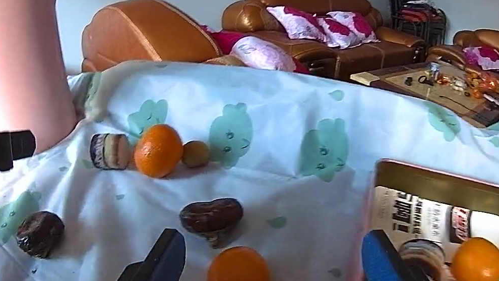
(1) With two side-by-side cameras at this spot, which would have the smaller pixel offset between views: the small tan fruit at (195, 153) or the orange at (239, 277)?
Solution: the small tan fruit
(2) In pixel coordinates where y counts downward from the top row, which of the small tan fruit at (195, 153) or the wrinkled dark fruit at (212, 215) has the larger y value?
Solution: the wrinkled dark fruit
